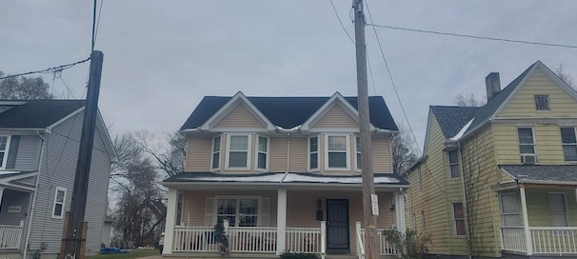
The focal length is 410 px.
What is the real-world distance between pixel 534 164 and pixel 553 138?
131cm

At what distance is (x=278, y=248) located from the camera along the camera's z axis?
13722 millimetres

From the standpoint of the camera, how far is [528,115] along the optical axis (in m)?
15.6

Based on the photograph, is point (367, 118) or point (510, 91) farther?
point (510, 91)

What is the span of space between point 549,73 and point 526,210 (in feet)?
19.8

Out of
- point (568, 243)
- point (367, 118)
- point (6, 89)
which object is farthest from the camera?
point (6, 89)

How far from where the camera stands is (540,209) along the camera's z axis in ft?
47.8

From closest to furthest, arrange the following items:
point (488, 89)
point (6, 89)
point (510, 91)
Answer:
point (510, 91)
point (488, 89)
point (6, 89)

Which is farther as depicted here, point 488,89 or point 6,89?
point 6,89

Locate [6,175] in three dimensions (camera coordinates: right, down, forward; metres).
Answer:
(-11.08, 1.81, 16.11)

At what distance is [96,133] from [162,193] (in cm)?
2297

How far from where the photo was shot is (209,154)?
1720cm

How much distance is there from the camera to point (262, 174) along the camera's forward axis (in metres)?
16.1

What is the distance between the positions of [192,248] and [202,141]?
489cm

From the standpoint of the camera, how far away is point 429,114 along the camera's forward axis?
70.4 feet

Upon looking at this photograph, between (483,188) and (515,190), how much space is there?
138 centimetres

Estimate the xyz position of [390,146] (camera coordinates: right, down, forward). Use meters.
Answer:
(4.16, 0.68, 16.70)

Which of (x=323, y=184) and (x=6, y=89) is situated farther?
(x=6, y=89)

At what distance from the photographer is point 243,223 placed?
1602cm

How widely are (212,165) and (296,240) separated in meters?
4.96

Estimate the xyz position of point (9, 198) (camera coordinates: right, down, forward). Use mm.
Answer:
(-11785, 2923, 17370)

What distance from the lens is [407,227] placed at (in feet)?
84.2

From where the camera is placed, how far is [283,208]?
14216 mm
